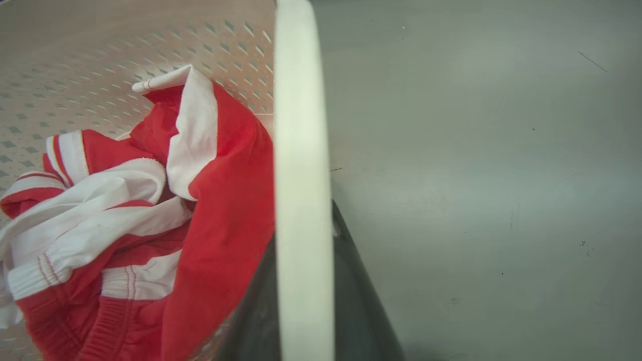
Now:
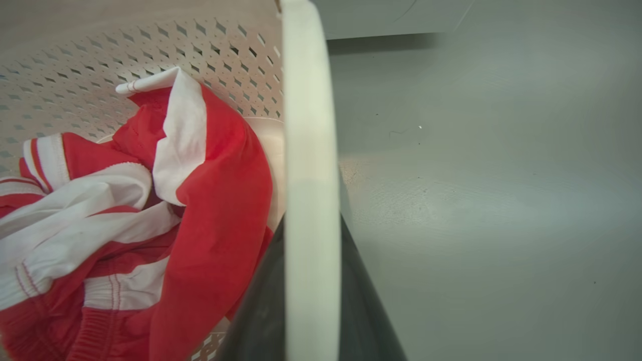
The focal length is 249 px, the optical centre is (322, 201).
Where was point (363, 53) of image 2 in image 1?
out of view
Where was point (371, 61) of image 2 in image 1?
out of view
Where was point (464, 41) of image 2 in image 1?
out of view
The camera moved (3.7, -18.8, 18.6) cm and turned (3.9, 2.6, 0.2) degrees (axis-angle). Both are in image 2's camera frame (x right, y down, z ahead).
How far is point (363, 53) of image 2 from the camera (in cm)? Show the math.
Same point in image 1: out of view, so can't triangulate
Estimated depth ≈ 21.6 cm
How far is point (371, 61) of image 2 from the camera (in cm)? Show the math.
Same point in image 1: out of view, so can't triangulate
Estimated depth ≈ 21.4 cm
